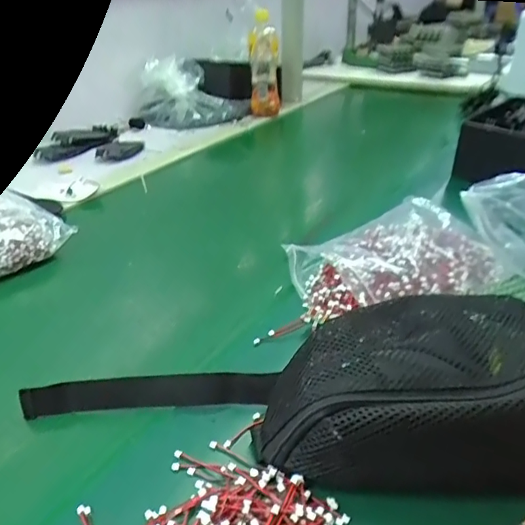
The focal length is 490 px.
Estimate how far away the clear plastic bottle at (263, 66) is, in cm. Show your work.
Opposite edges: (265, 26), (267, 116)
Actual size ≈ 20.5 cm
Size in the image = √((267 − 265)² + (116 − 26)²) = 90 px
Depth = focal length × actual size ÷ size in the image = 490 × 20.5 ÷ 90 = 111.6 cm
